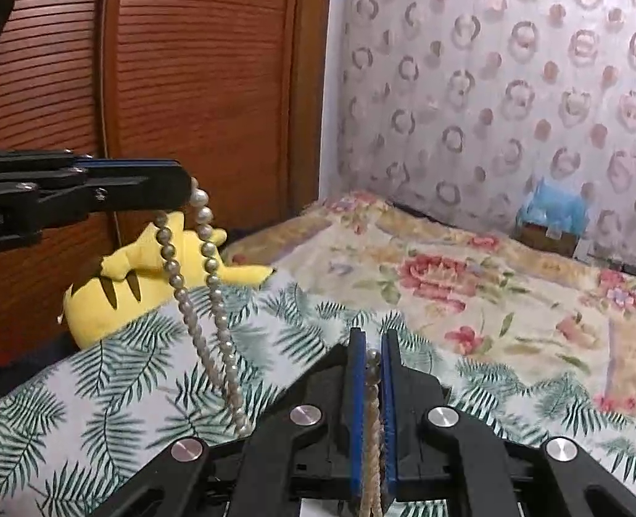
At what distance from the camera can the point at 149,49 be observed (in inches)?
33.06

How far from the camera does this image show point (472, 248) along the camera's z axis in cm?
129.3

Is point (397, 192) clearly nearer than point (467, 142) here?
No

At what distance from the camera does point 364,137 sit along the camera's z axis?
7.464 ft

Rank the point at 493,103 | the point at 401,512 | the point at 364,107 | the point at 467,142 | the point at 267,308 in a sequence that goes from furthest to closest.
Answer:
the point at 364,107
the point at 467,142
the point at 493,103
the point at 267,308
the point at 401,512

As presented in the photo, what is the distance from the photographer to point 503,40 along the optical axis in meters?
1.56

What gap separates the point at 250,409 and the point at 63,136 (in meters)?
0.84

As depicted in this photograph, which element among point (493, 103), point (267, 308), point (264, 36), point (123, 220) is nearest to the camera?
point (267, 308)

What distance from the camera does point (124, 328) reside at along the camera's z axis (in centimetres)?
48.6

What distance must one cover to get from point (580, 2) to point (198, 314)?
6.834 feet

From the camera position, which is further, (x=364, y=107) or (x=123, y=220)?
(x=364, y=107)

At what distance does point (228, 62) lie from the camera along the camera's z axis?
1076 millimetres

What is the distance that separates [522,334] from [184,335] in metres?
0.82

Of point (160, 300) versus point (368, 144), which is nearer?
point (160, 300)

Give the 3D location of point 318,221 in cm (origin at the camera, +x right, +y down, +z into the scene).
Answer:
(-0.1, -13.7, 140.3)

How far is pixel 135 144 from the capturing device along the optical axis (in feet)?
3.03

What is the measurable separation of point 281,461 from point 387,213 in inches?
58.49

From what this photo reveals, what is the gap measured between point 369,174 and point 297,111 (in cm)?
104.1

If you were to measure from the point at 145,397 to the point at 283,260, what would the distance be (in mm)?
773

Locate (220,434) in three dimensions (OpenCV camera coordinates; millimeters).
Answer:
(-103, 177, 348)

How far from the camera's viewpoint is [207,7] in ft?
3.03

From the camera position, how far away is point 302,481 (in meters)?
0.07

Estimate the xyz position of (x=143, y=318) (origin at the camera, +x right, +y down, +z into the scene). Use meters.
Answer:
(-0.256, 0.086, 0.508)
